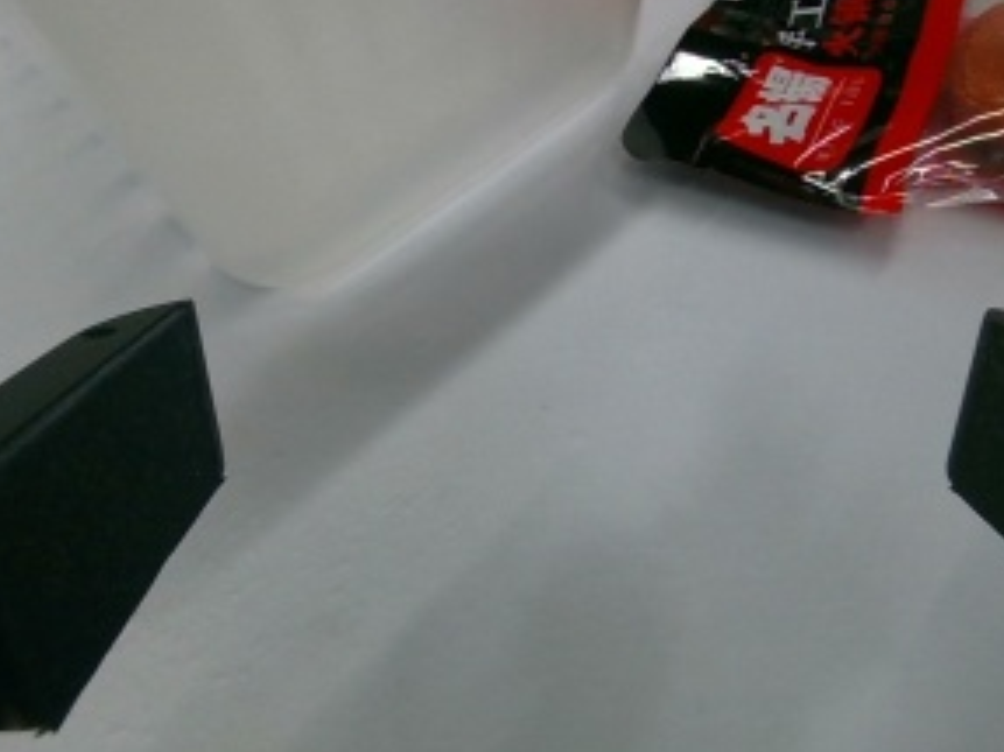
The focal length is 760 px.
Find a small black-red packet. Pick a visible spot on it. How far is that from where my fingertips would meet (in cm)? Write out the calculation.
Where the fingertips would meet: pixel (599, 363), depth: about 11.2 cm
Small black-red packet: pixel (792, 96), depth: about 19.3 cm
Ahead = object depth - fingertip depth = 19.3 - 11.2 = 8.1 cm
Right of the fingertips: about 5.6 cm
Down from the fingertips: about -6.7 cm
Total distance = sqrt(ahead^2 + right^2 + down^2) = sqrt(8.1^2 + 5.6^2 + (-6.7)^2) = 11.9 cm
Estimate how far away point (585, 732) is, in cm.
12.5
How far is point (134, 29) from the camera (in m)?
0.117
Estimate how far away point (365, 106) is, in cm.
15.5
